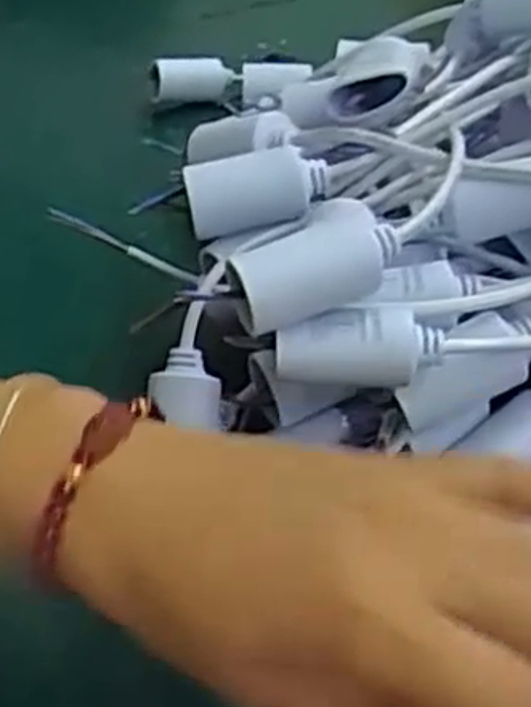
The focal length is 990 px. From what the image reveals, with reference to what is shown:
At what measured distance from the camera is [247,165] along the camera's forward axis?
0.368 metres

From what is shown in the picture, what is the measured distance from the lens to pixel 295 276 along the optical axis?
0.306 meters

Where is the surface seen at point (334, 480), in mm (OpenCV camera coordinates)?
(17, 32, 247)

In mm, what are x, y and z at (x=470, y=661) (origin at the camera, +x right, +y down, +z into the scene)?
(43, 65, 213)

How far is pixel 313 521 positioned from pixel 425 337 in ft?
0.354

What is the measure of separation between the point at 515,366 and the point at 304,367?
2.75 inches

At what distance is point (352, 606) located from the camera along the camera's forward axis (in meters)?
0.213

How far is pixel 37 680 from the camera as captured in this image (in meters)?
0.329

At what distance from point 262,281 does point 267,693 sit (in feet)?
0.410

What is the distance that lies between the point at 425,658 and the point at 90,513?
3.42 inches

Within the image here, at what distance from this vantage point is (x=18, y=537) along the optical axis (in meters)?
0.248

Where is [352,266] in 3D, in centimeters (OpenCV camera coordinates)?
(2.6, -2.6, 30.7)

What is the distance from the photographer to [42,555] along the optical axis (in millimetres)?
246

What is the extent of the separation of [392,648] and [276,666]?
2.9 cm

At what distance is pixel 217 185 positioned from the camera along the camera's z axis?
37.0cm

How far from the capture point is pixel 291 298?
0.310 meters

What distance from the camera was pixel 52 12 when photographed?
1.214 m
